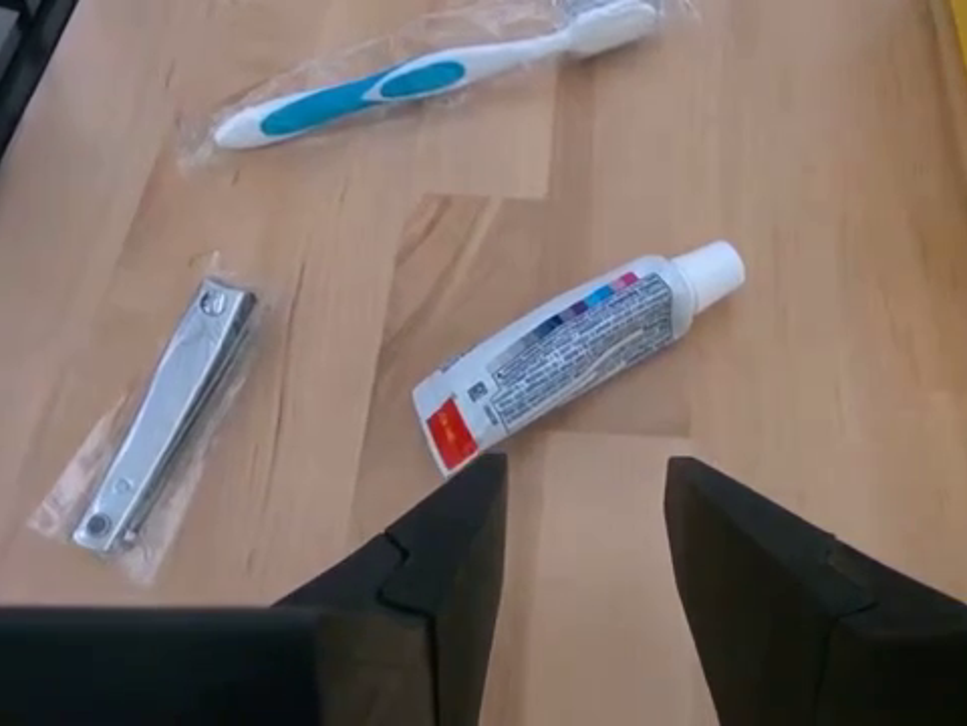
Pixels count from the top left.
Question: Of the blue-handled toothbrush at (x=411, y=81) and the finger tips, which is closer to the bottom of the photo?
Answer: The finger tips

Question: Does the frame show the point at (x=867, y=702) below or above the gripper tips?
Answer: Below

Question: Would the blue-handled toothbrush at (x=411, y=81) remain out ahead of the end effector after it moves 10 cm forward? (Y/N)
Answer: Y

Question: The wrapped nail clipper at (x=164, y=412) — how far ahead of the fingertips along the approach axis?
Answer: 6.9 cm

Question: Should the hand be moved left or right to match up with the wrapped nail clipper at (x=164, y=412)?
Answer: Left

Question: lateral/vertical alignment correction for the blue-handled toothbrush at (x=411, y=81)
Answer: 5.5 cm to the left, then 6.9 cm up

